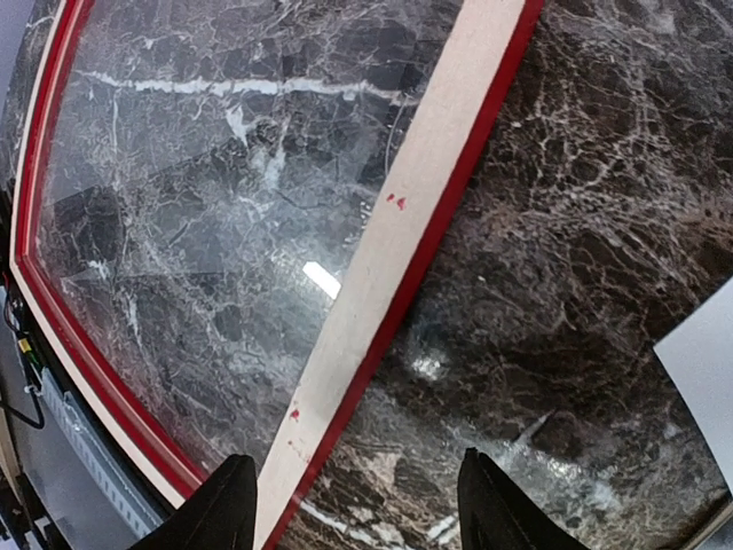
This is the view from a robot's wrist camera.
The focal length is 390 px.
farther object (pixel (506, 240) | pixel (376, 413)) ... pixel (376, 413)
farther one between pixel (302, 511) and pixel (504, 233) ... pixel (302, 511)
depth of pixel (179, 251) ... 0.17 m
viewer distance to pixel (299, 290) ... 0.14 m
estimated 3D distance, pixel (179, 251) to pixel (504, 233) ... 0.14 m
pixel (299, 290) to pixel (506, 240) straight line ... 0.07 m
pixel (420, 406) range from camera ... 0.12 m
